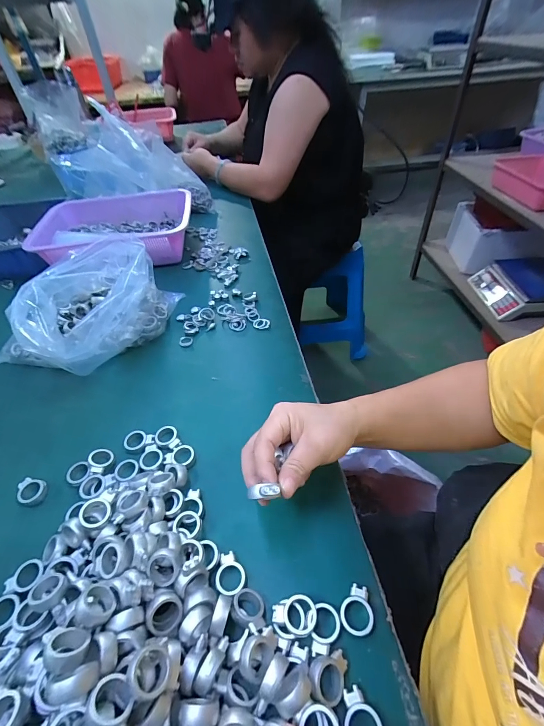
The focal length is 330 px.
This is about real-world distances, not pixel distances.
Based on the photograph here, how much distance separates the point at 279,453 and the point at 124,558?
0.498ft

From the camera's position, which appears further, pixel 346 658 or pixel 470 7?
pixel 470 7

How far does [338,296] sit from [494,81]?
1.07 metres

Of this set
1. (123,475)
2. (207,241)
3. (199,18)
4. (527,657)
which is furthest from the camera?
(199,18)

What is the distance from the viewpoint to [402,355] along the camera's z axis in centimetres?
142.6

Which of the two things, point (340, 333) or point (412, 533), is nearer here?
point (412, 533)

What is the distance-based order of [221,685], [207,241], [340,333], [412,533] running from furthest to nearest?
1. [340,333]
2. [207,241]
3. [412,533]
4. [221,685]

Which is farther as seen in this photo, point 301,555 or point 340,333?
point 340,333

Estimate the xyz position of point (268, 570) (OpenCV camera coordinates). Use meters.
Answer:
(-0.003, 0.188, 0.302)

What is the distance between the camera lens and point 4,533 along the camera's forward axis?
341mm

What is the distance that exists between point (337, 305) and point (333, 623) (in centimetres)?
153.4

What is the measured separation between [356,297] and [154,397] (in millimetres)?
1013

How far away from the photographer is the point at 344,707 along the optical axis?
23.5cm

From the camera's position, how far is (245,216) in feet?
2.71

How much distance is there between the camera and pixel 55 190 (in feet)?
3.58

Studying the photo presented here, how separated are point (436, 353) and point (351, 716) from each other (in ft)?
4.57

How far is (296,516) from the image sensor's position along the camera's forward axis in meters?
0.34

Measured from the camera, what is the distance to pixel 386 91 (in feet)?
5.26

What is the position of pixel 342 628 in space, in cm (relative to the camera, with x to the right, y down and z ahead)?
(5.6, 21.1, 26.6)

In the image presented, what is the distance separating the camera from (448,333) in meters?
1.54

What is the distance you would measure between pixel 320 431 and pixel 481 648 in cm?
17.0

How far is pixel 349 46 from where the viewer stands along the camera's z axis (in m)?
1.44

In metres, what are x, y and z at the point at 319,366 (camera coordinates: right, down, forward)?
(0.198, 0.015, 1.399)
